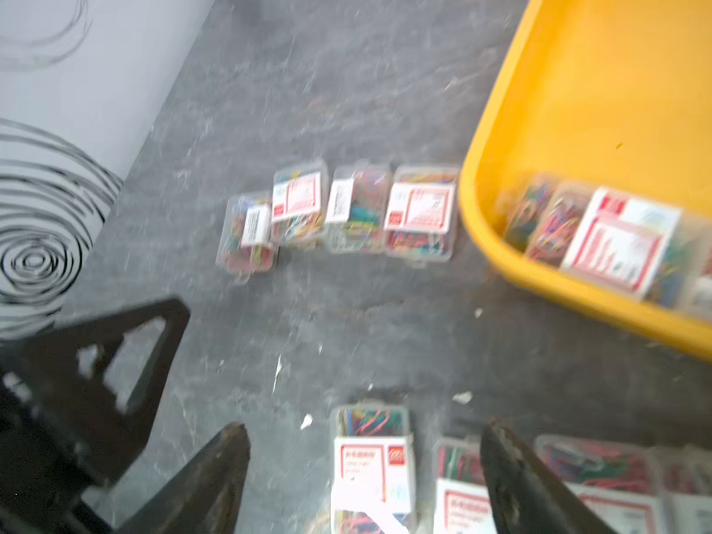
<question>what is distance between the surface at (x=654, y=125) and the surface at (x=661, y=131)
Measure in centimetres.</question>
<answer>0.6 centimeters</answer>
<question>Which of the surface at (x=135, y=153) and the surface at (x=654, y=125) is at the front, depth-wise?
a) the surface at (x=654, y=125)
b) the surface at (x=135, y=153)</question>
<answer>a) the surface at (x=654, y=125)</answer>
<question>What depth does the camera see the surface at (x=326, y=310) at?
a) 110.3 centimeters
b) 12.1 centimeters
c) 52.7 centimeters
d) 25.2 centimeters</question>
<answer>d) 25.2 centimeters</answer>
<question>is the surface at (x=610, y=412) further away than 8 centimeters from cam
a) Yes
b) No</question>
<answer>a) Yes</answer>
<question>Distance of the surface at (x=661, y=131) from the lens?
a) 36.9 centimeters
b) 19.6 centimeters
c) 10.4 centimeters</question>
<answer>b) 19.6 centimeters</answer>
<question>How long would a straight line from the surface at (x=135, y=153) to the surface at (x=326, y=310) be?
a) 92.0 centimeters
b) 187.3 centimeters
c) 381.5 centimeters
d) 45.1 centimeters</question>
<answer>d) 45.1 centimeters</answer>
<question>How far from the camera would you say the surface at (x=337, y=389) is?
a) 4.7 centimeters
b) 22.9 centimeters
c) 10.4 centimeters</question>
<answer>b) 22.9 centimeters</answer>
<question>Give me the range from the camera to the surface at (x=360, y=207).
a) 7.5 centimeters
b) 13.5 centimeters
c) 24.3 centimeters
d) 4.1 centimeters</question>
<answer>c) 24.3 centimeters</answer>
